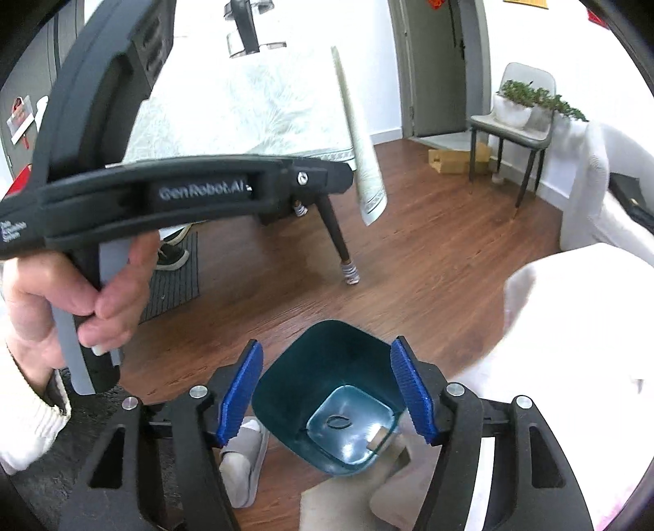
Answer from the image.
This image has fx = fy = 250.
depth of the point at x=476, y=391
Tell me briefly. Estimated at 110 millimeters.
Could you estimate how far the point at x=361, y=459 is from the camera? Tell me briefly. 463 millimeters.
In terms of distance from the camera, does the point at x=333, y=177 exceed the point at x=427, y=374? yep
Depth check: is the point at x=352, y=197 in front of the point at x=366, y=81 from the camera's point of view? yep
how far away is the point at x=352, y=197 from the point at x=333, y=177
Tell me briefly. Roughly 1231 millimeters in a straight line.
